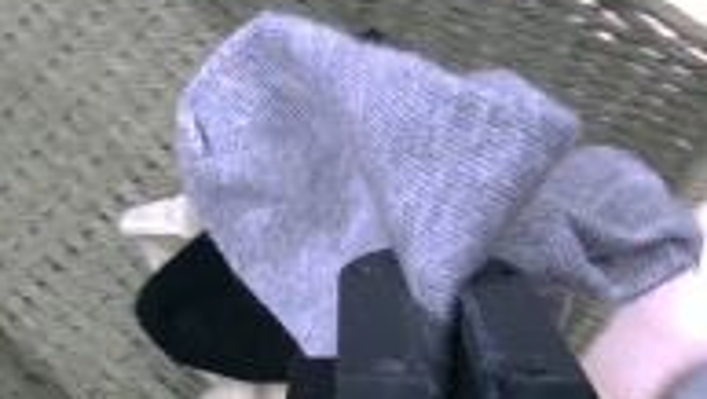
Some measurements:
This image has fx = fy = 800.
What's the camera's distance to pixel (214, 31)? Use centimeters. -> The camera is 37.9 centimeters from pixel (214, 31).
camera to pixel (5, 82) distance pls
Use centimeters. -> Depth: 38.0 centimeters.
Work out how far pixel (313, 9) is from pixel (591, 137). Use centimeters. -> Roughly 14.7 centimeters in a straight line.
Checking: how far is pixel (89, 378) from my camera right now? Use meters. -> 0.329 meters, roughly.
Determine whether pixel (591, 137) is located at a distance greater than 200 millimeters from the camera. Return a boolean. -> true
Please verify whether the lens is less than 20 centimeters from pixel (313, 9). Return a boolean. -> false
